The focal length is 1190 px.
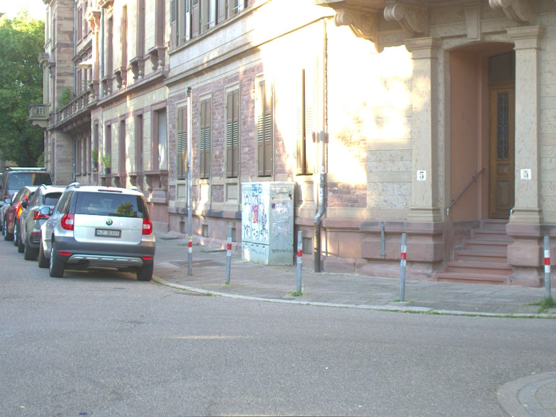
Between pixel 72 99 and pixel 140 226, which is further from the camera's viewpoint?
pixel 72 99

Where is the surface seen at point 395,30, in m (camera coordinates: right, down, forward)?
(2.01, -3.03, 20.39)

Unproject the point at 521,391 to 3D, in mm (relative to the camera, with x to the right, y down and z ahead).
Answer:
(1723, 1284, 8446)

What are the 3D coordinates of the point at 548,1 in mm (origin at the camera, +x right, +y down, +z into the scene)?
(4171, -3169, 18395)

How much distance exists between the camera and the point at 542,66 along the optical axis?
18.4 m

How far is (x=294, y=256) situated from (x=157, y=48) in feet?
59.4

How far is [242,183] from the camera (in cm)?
2829

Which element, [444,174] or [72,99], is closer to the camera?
[444,174]

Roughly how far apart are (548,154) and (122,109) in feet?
95.2

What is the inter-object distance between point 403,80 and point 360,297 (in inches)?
218

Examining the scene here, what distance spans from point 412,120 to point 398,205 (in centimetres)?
147

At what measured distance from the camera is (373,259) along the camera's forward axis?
20.7 m

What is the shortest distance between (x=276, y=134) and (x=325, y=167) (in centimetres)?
330

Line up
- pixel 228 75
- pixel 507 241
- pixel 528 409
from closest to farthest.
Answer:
pixel 528 409, pixel 507 241, pixel 228 75

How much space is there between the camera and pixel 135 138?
43.7 metres

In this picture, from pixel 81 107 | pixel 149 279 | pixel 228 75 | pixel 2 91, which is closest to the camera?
pixel 149 279

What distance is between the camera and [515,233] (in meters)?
19.7

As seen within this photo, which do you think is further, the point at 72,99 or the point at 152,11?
the point at 72,99

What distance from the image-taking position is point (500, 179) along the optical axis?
20.8 meters

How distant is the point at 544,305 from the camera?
15.5 meters

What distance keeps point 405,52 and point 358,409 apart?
1339cm

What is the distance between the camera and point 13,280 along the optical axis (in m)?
16.4

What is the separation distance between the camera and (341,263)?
2043 centimetres
